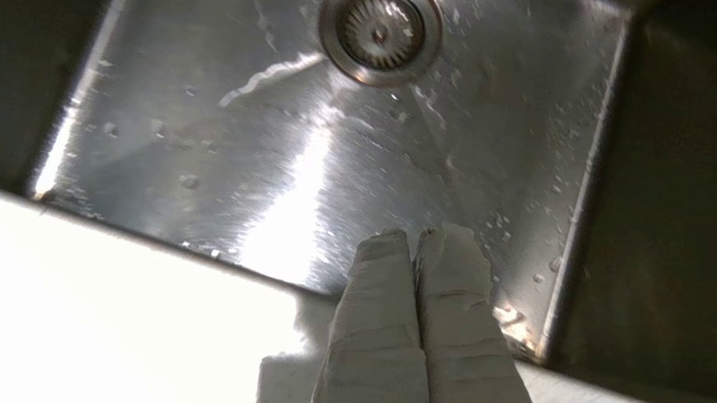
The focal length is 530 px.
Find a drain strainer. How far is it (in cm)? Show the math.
Position in the image: (379, 20)
Opposite edges: (321, 35), (439, 35)
Apparent size = 439 - 321 = 118 px
Physical size ≈ 11.3 cm
Depth = focal length · physical size / apparent size = 530 · 11.3 / 118 = 50.8 cm
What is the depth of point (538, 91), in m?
0.50
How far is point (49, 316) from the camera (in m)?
0.24
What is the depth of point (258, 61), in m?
0.49
